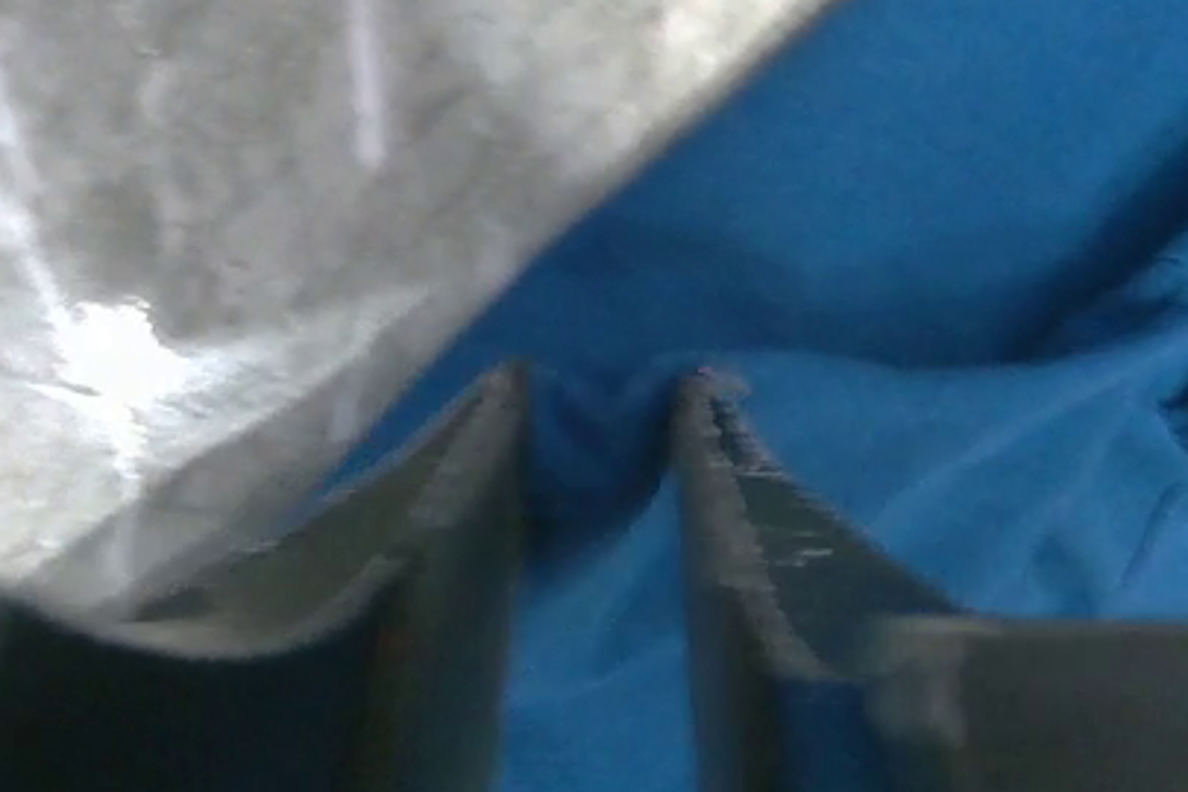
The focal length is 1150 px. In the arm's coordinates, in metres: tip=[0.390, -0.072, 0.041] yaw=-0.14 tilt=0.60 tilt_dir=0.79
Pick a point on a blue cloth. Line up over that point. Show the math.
Blue cloth: at (1151, 227)
Going straight down, the gripper lands at: (542, 316)
Gap right in the image ≈ 0.120 m
Gap up in the image ≈ -0.003 m
Image right, in the arm's axes = (cos(yaw), sin(yaw)) = (cos(-0.14), sin(-0.14)) = (0.990, -0.140)
Image up, in the arm's axes = (-sin(yaw), cos(yaw)) = (0.140, 0.990)
Move = gap right × image right + gap up × image up = 0.120 × (0.990, -0.140) + (-0.003) × (0.140, 0.990) = (0.118, -0.020) m
New position = tip + move = (0.390, -0.072) + (0.118, -0.020) = (0.508, -0.092) m
Length of the move = √(0.118² + (-0.020)²) = 0.120 m
Lined up to begin with (within 0.02 m)? 0.120 ≥ 0.02, so no
